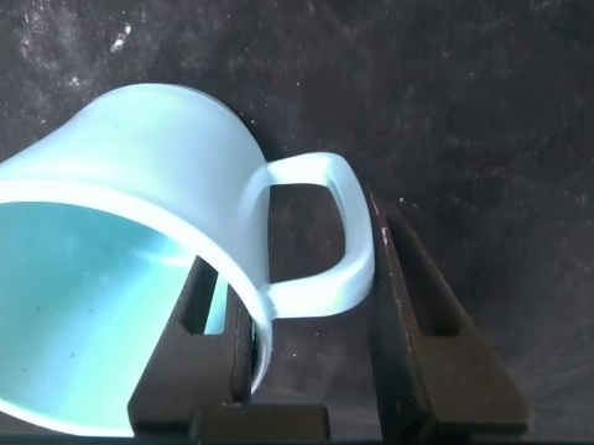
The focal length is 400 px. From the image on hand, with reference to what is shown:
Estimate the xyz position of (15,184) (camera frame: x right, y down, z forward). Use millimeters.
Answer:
(-49, -7, 67)

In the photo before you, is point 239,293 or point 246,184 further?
point 246,184

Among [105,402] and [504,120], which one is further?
[504,120]

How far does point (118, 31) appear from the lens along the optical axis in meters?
0.14

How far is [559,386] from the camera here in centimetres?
23.5

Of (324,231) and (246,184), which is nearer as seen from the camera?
(246,184)

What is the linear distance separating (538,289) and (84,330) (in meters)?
0.20

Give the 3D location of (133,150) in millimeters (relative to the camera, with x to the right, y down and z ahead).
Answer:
(-35, -15, 83)

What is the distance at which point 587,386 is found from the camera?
0.767ft

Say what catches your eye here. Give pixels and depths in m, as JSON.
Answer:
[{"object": "light blue cup", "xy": [104, 247], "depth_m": 0.139}]

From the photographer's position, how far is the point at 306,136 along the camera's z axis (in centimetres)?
16.0

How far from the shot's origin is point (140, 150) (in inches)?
3.30

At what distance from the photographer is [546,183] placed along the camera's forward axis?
170 millimetres

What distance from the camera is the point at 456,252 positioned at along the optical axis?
18.9 cm

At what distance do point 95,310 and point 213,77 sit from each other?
0.302 feet

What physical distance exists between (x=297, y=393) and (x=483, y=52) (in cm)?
20.3

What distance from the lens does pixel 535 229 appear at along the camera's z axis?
0.18 metres

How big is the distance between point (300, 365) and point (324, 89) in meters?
0.15
